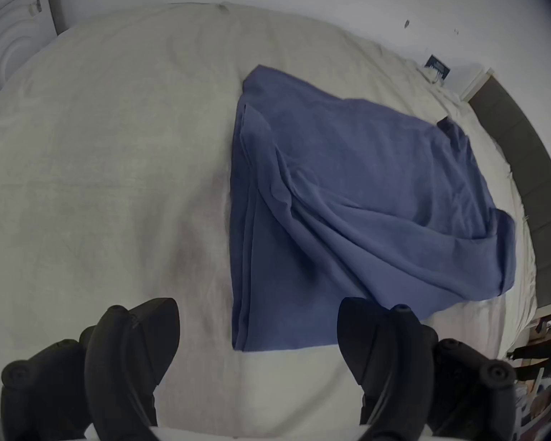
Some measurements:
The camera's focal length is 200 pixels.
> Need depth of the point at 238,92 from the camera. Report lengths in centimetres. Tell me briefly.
The point at 238,92 is at a depth of 20.4 centimetres.
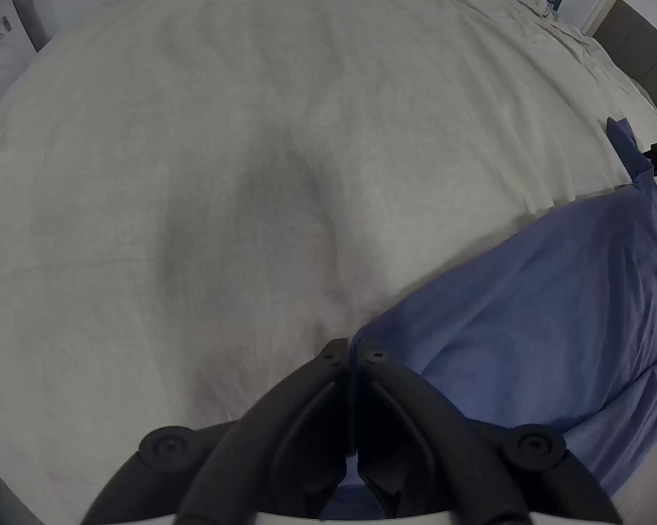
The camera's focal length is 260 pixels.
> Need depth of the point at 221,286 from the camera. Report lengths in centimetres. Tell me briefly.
The point at 221,286 is at a depth of 12.1 centimetres.
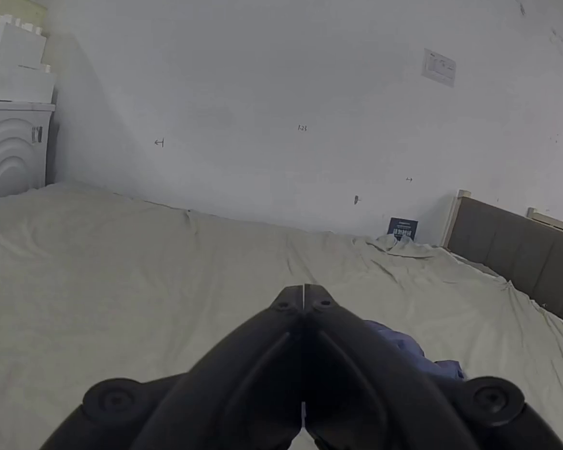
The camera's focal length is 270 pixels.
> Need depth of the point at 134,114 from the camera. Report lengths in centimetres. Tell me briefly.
The point at 134,114 is at a depth of 111.0 centimetres.
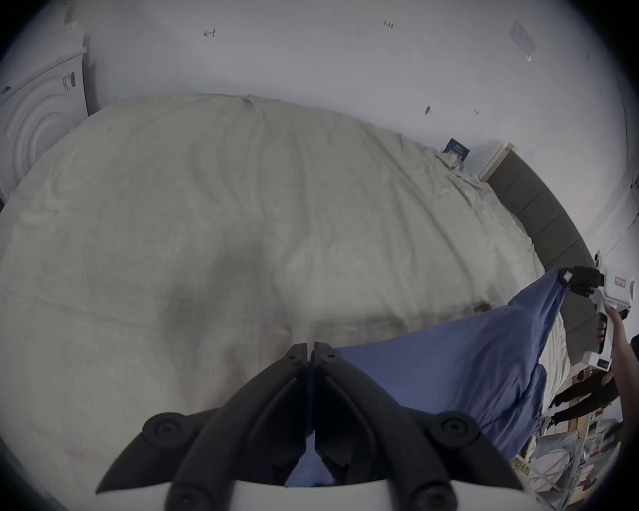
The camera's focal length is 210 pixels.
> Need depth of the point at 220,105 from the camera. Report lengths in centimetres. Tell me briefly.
The point at 220,105 is at a depth of 46.2 centimetres.
